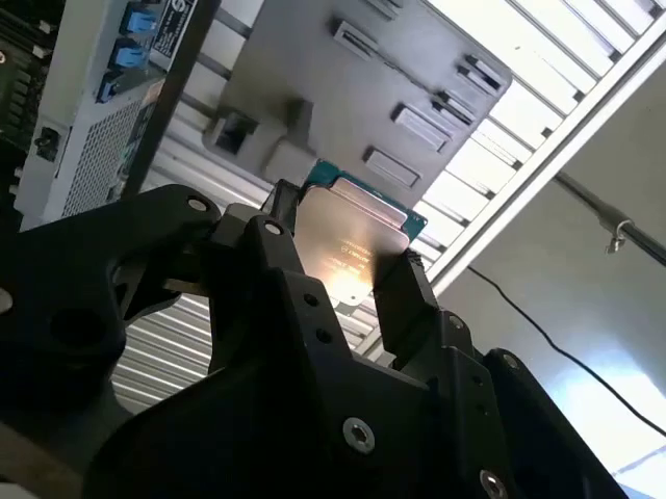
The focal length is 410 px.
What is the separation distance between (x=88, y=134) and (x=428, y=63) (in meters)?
0.274

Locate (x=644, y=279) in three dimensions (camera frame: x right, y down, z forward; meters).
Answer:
(1.154, 0.112, 1.503)

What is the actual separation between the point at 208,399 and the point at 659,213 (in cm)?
176.1

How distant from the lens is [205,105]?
1.248 ft

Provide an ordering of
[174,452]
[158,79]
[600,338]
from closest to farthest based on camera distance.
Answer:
[174,452], [158,79], [600,338]

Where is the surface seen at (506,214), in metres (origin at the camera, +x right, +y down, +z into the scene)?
(0.190, -0.037, 0.448)

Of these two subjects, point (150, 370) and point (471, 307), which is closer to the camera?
point (150, 370)

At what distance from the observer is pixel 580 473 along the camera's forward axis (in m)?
0.083

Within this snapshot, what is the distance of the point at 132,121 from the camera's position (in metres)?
0.324

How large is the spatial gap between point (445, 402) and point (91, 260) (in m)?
0.073

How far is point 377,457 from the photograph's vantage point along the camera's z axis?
6.1 centimetres

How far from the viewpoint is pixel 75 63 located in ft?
0.664

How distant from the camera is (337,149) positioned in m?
0.399

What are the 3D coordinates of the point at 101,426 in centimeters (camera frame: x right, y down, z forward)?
(-3.4, 2.6, 6.0)

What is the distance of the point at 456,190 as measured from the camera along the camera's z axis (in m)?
0.433

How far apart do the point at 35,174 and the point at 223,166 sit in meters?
0.194

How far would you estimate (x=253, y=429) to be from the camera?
65 mm

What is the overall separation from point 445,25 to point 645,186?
1371 millimetres

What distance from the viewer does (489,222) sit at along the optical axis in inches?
18.03

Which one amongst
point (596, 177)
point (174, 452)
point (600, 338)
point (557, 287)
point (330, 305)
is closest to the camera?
point (174, 452)

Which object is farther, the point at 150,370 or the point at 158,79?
the point at 150,370

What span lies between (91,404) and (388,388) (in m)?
0.052

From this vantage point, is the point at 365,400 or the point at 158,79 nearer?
the point at 365,400
